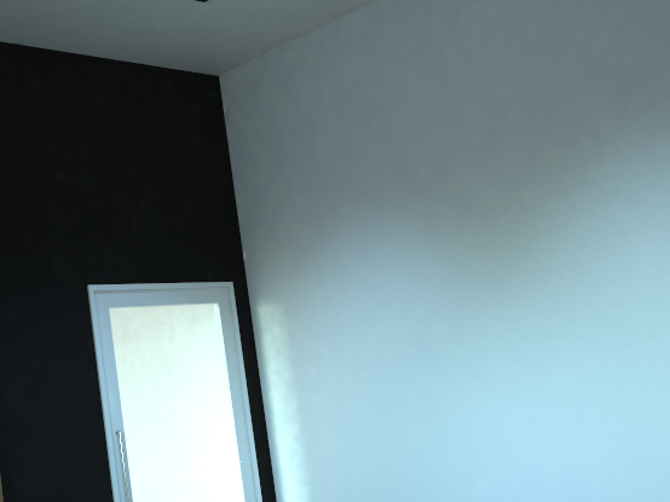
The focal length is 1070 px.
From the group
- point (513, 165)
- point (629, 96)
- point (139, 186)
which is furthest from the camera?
point (139, 186)

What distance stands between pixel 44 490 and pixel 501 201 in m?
3.21

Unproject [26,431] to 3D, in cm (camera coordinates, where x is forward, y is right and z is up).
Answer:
(636, -184, -107)

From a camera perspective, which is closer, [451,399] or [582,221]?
[582,221]

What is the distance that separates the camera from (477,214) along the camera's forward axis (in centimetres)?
639

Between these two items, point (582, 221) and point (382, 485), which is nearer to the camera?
point (582, 221)

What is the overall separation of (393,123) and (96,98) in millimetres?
2005

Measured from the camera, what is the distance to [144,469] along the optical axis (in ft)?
22.7

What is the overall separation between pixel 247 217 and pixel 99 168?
119 centimetres

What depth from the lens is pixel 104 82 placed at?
23.9ft

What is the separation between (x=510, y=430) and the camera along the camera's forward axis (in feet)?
20.4

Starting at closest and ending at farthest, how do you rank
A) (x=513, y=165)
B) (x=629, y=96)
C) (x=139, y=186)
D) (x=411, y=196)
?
(x=629, y=96) → (x=513, y=165) → (x=411, y=196) → (x=139, y=186)

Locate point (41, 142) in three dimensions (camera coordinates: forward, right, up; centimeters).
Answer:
(685, -185, 68)

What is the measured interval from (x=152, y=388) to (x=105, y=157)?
1.56 meters

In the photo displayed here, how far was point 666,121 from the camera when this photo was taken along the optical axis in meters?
5.54

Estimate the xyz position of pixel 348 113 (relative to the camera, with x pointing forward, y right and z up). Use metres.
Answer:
(7.13, 0.09, 0.91)

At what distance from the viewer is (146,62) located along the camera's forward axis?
24.7 feet

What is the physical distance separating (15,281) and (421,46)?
287cm

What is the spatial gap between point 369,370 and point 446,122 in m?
1.68

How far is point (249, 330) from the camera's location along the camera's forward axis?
776cm

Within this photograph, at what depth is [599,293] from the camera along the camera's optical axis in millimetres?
5808

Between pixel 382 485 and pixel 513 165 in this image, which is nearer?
pixel 513 165

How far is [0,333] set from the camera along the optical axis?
638 centimetres
